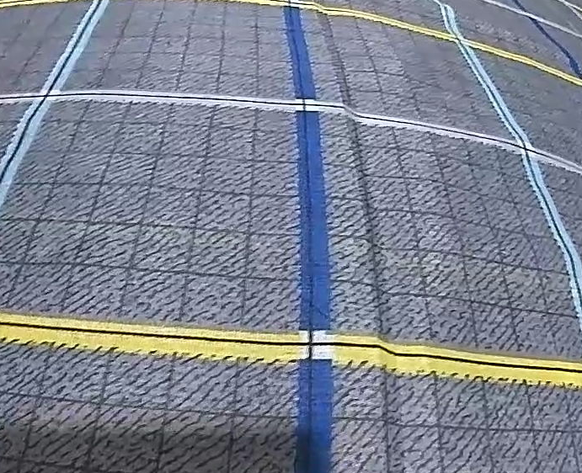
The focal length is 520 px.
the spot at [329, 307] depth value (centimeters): 14.2
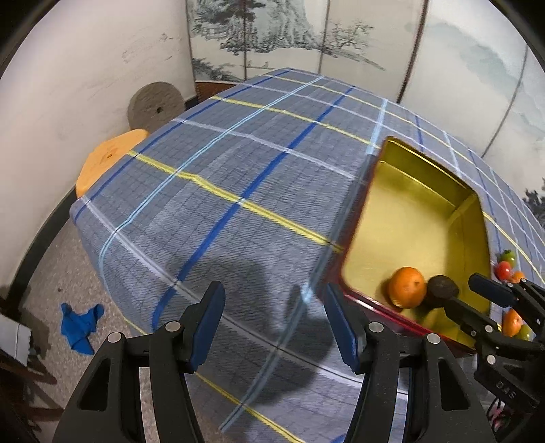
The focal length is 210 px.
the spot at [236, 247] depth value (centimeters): 19.2
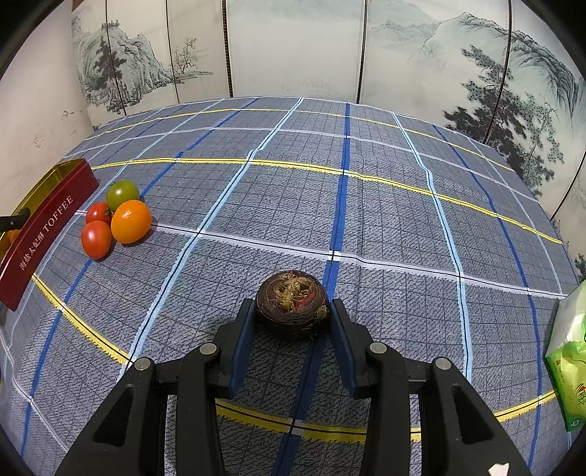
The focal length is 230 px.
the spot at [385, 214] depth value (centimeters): 18.0
